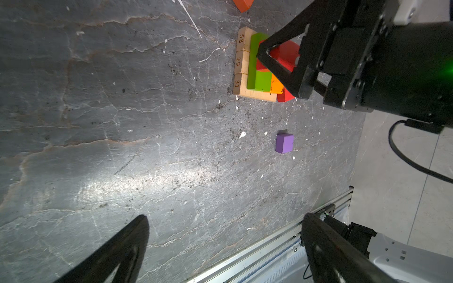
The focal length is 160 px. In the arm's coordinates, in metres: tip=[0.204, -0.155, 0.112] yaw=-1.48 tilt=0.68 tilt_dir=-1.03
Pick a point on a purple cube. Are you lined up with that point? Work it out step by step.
Purple cube: pixel (284, 143)
Going straight down, the gripper lands at: (169, 168)
Offset right in the picture ≈ 0.194 m
Offset up in the picture ≈ 0.000 m
Picture right, in the arm's axes = (cos(yaw), sin(yaw)) = (cos(-1.48), sin(-1.48)) = (0.091, -0.996)
Picture up, in the arm's axes = (-sin(yaw), cos(yaw)) = (0.996, 0.091)
Move = offset right · picture right + offset up · picture up = 0.194 · (0.091, -0.996) + 0.000 · (0.996, 0.091) = (0.018, -0.193) m
Target = tip + move = (0.204, -0.155) + (0.018, -0.193) = (0.222, -0.348) m
Distance to move = √(0.018² + (-0.193)²) = 0.194 m
Lined up (within 0.02 m)? 0.194 ≥ 0.02, so no
